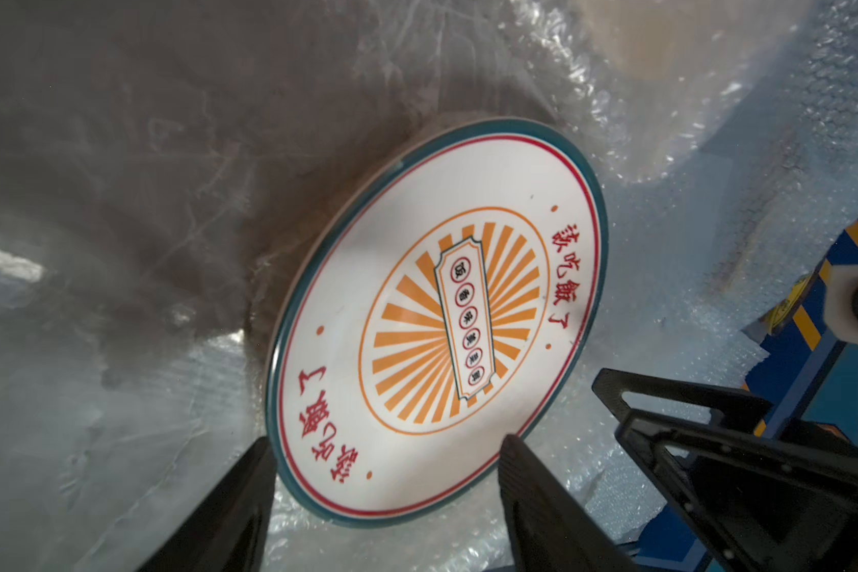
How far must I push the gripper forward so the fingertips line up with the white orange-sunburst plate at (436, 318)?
about 6.3 cm
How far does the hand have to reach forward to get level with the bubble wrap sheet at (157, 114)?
about 3.2 cm
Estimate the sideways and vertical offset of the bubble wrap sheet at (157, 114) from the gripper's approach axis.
left 5.9 cm / up 8.0 cm
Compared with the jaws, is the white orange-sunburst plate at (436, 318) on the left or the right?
right
